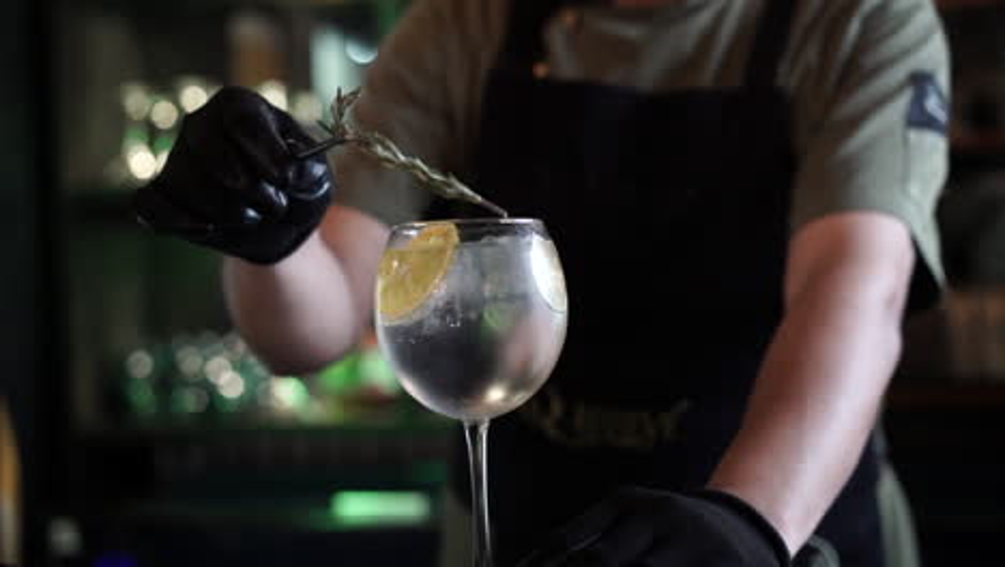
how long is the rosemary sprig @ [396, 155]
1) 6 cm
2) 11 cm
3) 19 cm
2
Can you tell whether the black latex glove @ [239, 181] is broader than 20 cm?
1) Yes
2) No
2
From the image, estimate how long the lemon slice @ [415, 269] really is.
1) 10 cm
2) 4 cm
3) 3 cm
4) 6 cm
4
